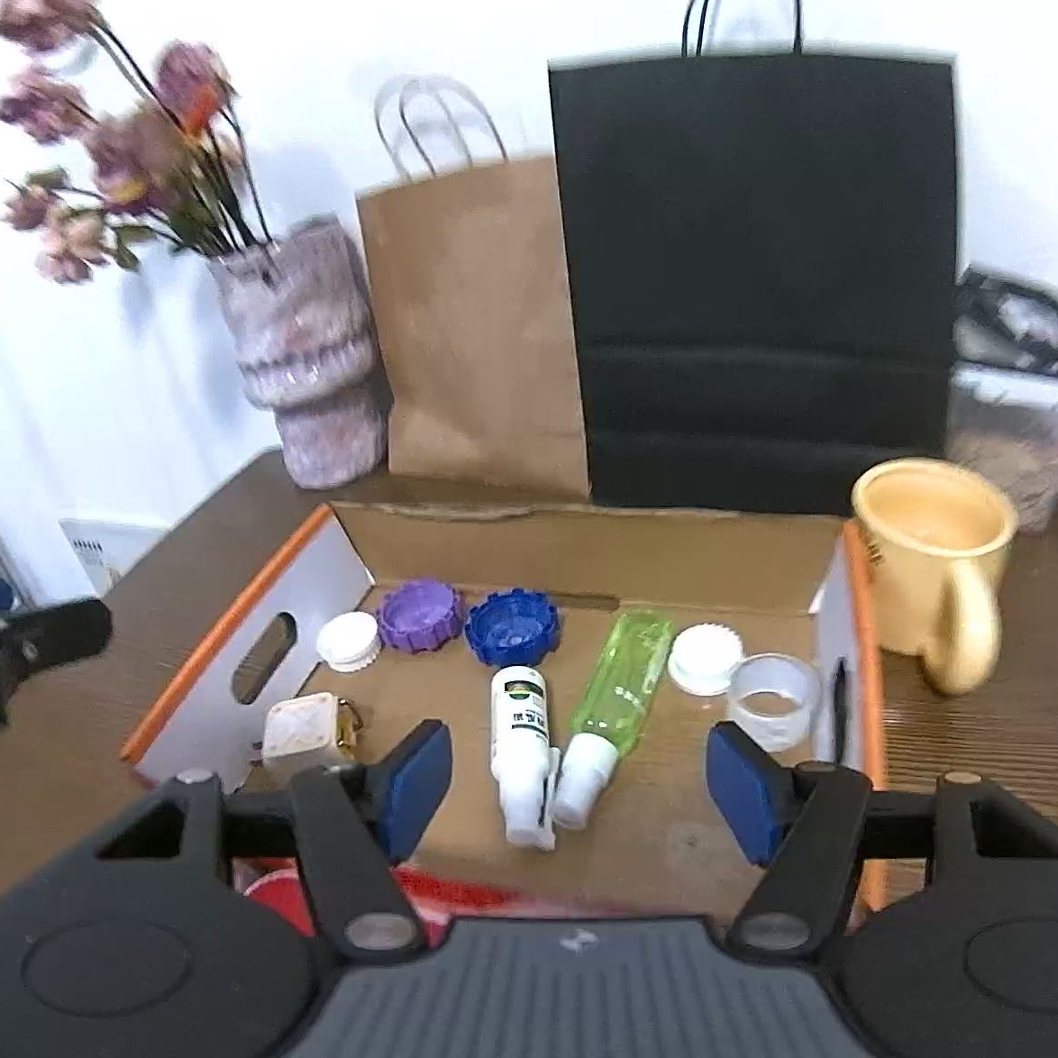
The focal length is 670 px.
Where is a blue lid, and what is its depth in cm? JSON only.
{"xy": [512, 627], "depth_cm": 38.7}
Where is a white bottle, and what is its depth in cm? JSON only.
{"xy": [522, 758], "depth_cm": 30.1}
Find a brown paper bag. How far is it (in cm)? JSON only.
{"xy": [467, 249], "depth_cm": 47.3}
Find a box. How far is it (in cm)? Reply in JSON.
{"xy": [782, 579], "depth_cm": 37.9}
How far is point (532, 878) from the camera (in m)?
0.28
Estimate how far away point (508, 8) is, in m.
0.38
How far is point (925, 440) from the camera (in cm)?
39.9
